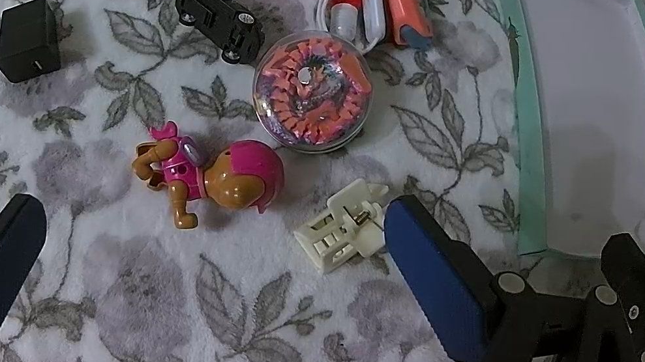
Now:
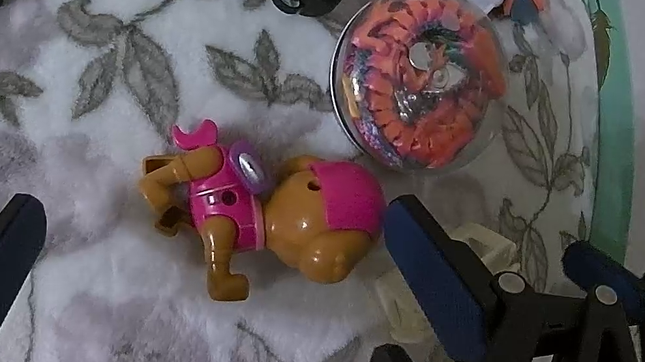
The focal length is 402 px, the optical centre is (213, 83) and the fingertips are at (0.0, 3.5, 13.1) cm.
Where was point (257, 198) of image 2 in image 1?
[200, 168]
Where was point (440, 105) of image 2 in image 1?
[322, 105]
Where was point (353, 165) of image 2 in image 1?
[258, 143]
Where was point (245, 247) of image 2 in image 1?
[193, 197]
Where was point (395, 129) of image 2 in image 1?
[292, 122]
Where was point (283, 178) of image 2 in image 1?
[217, 155]
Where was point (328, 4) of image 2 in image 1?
[253, 55]
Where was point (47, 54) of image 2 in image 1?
[88, 96]
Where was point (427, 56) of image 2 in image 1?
[309, 75]
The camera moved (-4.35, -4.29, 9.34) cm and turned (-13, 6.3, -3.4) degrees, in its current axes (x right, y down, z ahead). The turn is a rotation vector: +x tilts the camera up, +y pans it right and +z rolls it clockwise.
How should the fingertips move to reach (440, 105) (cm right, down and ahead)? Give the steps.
In image 1: (322, 105)
Lens distortion: too large to triangulate
Depth ≈ 12.6 cm
Right of the camera ≈ 8.1 cm
Down from the camera ≈ 0.8 cm
From the fingertips = (right, down, depth) − fingertips = (8.1, 0.8, 12.6) − (0.0, 3.5, 13.1) = (8.1, -2.7, -0.5) cm
Between the fingers? no
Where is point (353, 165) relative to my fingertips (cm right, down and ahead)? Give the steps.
In image 1: (258, 143)
Lens distortion: small
Without the rotation = (258, 143) rotated by (13, -6.3, 3.4) degrees = (212, 52)
Disparity in x = 212 − 353 = -141 px
Pixels from centre = 212 − 213 = -1 px
Depth = (focal length × move right − pixels from centre × move ahead) / disparity = (402 × (-4.35) − (-1) × 9.34) / (-141) = (-1748.7 − (-9.34)) / (-141) = -1739.36 / (-141) = 12.3 cm
Right of the camera ≈ 4.5 cm
Down from the camera ≈ 2.6 cm
From the fingertips = (right, down, depth) − fingertips = (4.5, 2.6, 12.3) − (0.0, 3.5, 13.1) = (4.5, -0.9, -0.8) cm
Between the fingers? maybe
